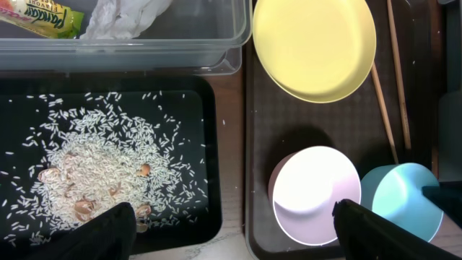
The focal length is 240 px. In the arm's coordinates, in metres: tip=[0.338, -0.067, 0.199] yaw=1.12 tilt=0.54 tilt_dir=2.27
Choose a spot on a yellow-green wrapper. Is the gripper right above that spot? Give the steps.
Yellow-green wrapper: pixel (42, 16)
Spot straight below the gripper: (192, 162)
Gap right in the image ≈ -0.160 m
Gap up in the image ≈ 0.156 m
Image right, in the arm's axes = (cos(yaw), sin(yaw)) = (cos(1.12), sin(1.12)) = (0.436, 0.900)
Image up, in the arm's axes = (-sin(yaw), cos(yaw)) = (-0.900, 0.436)
Move = gap right · image right + gap up · image up = -0.160 · (0.436, 0.900) + 0.156 · (-0.900, 0.436) = (-0.210, -0.076) m
New position = tip + move = (0.338, -0.067) + (-0.210, -0.076) = (0.128, -0.143) m
Distance to move = √((-0.210)² + (-0.076)²) = 0.223 m
Lined up (within 0.02 m)? 0.223 ≥ 0.02, so no
